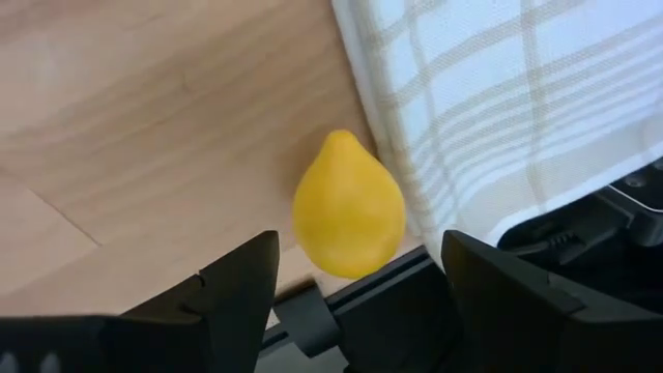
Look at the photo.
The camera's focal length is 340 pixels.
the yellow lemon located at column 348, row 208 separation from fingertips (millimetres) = 14
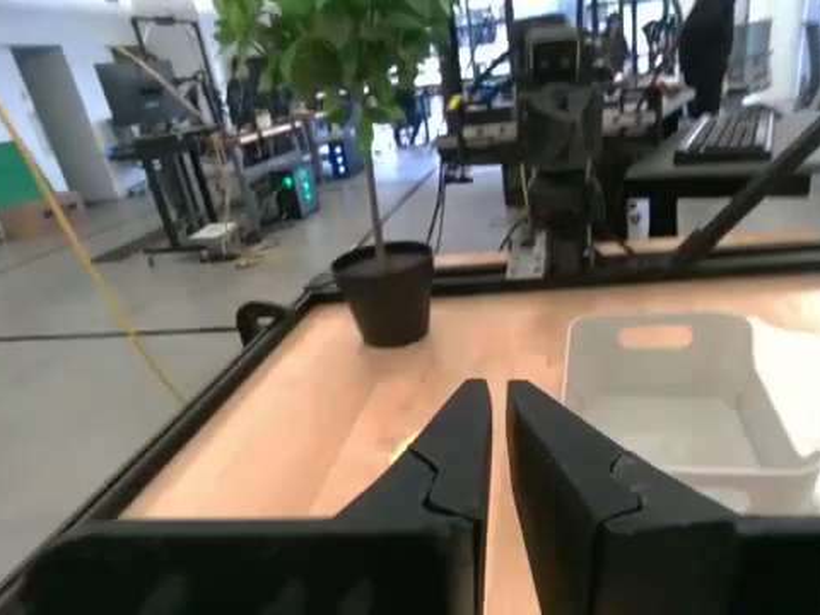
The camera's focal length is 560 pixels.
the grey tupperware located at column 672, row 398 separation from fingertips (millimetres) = 400
